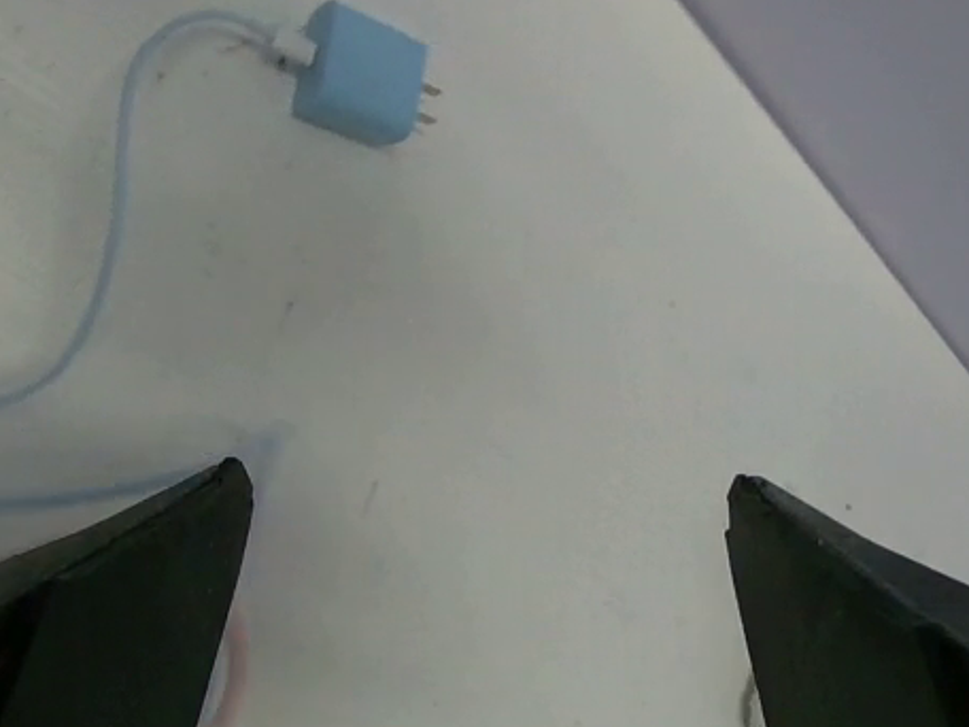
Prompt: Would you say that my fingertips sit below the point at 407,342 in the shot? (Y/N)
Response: Y

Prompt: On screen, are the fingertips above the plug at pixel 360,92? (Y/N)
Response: N

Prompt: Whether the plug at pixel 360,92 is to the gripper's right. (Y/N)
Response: N

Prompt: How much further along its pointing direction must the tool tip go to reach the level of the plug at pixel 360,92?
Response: 20.8 cm

